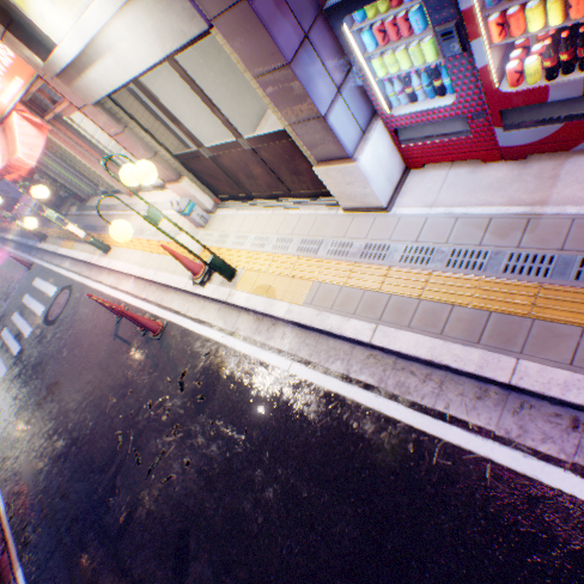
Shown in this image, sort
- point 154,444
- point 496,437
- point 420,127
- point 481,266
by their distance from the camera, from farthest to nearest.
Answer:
point 154,444, point 420,127, point 481,266, point 496,437

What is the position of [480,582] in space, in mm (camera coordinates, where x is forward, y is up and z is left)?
(2702, -2178, -1407)

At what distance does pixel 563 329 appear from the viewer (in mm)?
3103

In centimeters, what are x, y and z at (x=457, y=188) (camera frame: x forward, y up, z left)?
(447, 113, -184)

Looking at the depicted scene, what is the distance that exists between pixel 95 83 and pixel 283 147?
275 cm

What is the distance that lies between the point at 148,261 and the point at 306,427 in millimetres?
5909

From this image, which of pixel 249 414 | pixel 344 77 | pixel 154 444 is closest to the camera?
pixel 344 77

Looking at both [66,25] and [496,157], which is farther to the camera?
[66,25]

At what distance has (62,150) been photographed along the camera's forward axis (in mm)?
11551

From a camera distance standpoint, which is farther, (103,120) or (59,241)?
(59,241)

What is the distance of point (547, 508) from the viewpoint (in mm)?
2723

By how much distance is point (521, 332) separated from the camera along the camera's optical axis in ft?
10.7

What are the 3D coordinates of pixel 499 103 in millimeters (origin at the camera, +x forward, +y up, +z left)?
(3689, 1671, -1864)

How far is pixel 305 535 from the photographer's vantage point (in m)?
3.63

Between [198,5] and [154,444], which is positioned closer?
[198,5]

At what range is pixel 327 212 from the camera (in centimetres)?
564

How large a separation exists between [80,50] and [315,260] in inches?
147

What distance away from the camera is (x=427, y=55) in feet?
12.3

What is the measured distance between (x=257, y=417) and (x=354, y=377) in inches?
55.8

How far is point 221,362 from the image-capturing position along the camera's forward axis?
5.72 m

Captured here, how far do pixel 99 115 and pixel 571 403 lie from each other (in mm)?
7210

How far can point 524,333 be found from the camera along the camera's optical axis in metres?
3.25

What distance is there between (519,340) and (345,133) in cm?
268
